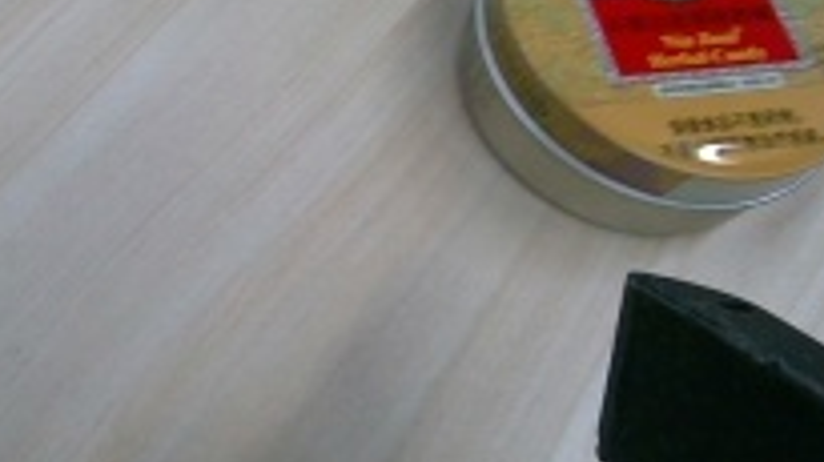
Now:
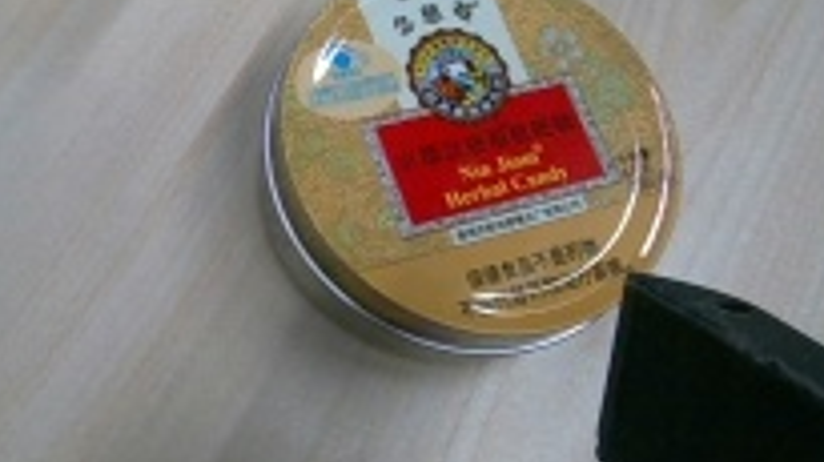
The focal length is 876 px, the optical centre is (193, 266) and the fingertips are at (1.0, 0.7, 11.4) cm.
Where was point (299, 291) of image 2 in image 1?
[492, 154]
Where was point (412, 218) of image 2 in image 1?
[619, 70]
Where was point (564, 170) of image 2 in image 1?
[763, 51]
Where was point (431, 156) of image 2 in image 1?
[637, 24]
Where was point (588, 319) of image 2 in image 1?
[786, 175]
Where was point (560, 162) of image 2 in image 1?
[759, 44]
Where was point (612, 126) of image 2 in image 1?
[808, 21]
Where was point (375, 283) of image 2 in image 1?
[586, 117]
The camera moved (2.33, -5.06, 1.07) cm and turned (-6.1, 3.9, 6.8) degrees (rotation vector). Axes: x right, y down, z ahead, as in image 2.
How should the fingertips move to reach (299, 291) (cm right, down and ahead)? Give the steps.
In image 1: (492, 154)
Lens distortion: small
Corrected for the turn = (492, 154) rotated by (6.1, -3.9, -6.8) degrees = (412, 30)
Disparity in y = 30 − 291 = -261 px
Pixels from centre = 30 − 266 = -236 px
Depth = (focal length × move down − pixels from centre × move ahead) / disparity = (876 × (-5.06) − (-236) × 1.07) / (-261) = (-4432.56 − (-252.52)) / (-261) = -4180.04 / (-261) = 16.0 cm
Right of the camera = (x − centre x) × depth / focal length = (299 − 193) × 16.0 / 876 = 1.9 cm
Down from the camera = (y − centre y) × depth / focal length = (291 − 266) × 16.0 / 876 = 0.5 cm
Offset = (right, down, depth) − fingertips = (1.9, 0.5, 16.0) − (1.0, 0.7, 11.4) = (0.9, -0.2, 4.6) cm
Between the fingers? no
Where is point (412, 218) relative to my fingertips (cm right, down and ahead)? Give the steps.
In image 1: (619, 70)
Lens distortion: small
Corrected for the turn = (619, 70) rotated by (6.1, -3.9, -6.8) degrees = (529, -70)
Disparity in y = -70 − 218 = -288 px
Pixels from centre = -70 − 266 = -336 px
Depth = (focal length × move down − pixels from centre × move ahead) / disparity = (876 × (-5.06) − (-336) × 1.07) / (-288) = (-4432.56 − (-359.52)) / (-288) = -4073.04 / (-288) = 14.1 cm
Right of the camera = (x − centre x) × depth / focal length = (412 − 193) × 14.1 / 876 = 3.5 cm
Down from the camera = (y − centre y) × depth / focal length = (218 − 266) × 14.1 / 876 = -0.8 cm
Offset = (right, down, depth) − fingertips = (3.5, -0.8, 14.1) − (1.0, 0.7, 11.4) = (2.5, -1.5, 2.7) cm
Between the fingers? no
